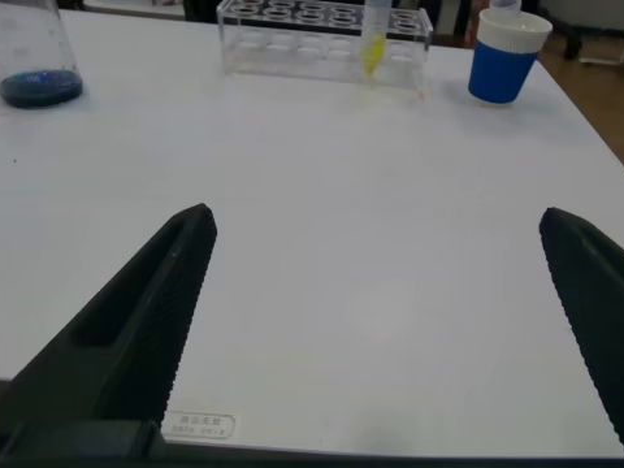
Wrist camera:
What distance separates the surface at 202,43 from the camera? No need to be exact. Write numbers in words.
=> Five hundred seventy-seven millimetres
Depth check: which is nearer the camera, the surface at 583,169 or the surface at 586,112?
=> The surface at 583,169
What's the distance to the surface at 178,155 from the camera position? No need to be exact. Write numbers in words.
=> Three hundred eighty-seven millimetres
